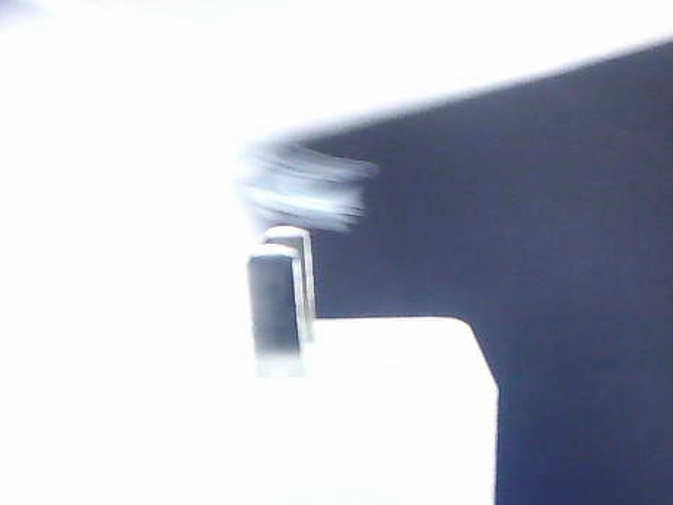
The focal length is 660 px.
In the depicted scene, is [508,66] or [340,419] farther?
[508,66]

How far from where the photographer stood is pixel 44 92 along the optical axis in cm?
26.3

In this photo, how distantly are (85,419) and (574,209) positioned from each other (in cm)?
19.9

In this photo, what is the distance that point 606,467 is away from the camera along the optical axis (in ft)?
0.676

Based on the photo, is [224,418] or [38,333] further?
[38,333]

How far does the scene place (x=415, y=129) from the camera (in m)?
0.219

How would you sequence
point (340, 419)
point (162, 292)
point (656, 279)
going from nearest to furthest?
point (340, 419) < point (656, 279) < point (162, 292)

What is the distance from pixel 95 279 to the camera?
0.262 m

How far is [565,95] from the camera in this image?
20.5cm

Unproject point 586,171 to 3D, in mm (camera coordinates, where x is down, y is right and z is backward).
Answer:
(-25, 78, -203)

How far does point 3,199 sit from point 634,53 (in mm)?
235

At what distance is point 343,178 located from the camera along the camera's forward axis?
0.747ft

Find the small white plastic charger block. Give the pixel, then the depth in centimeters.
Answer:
(368, 466), 7.7 centimeters

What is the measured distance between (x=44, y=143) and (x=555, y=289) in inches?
7.73

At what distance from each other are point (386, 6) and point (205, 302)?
0.398 ft

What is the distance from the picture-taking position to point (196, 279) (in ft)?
0.813

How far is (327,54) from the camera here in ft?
0.750

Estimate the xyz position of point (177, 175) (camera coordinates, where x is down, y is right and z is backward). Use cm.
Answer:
(-2.8, -5.8, -24.9)
